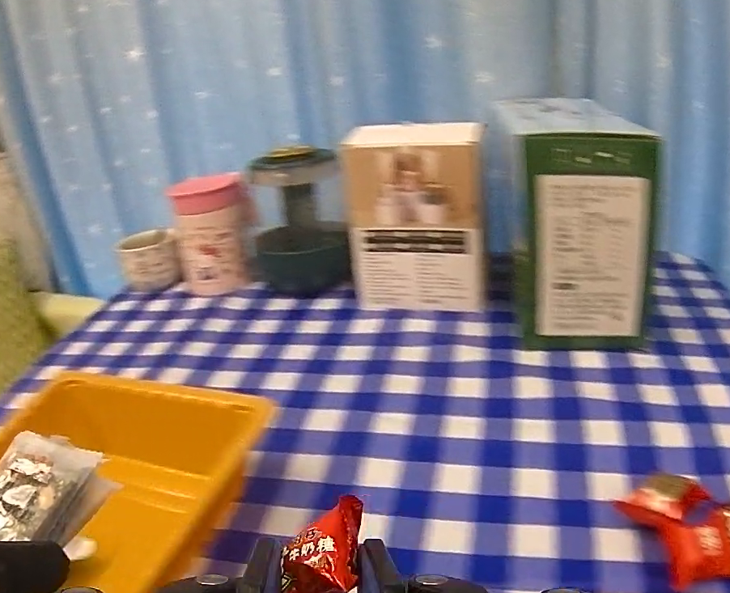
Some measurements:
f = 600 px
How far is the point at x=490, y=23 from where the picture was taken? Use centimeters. The depth is 69.1 centimeters.
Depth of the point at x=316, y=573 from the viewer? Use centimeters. The point at x=316, y=573 sits about 12.6 centimeters away.
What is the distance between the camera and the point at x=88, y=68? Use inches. 45.0 inches from the camera.
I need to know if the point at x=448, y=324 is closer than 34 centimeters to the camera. No.
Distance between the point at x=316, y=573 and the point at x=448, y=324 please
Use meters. Somewhere around 0.507 meters.
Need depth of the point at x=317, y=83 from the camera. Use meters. 0.919 meters.
